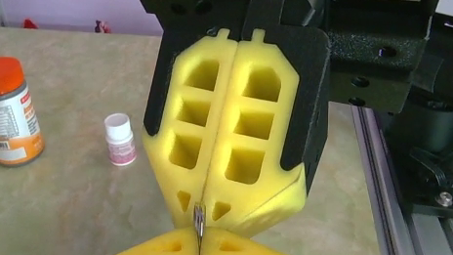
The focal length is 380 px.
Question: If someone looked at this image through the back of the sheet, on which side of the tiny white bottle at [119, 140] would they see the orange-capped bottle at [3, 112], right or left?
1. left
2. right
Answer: 2

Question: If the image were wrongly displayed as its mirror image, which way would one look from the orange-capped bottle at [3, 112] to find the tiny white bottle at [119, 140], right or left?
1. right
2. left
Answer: 2

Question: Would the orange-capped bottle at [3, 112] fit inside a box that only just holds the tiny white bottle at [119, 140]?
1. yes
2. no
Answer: 2

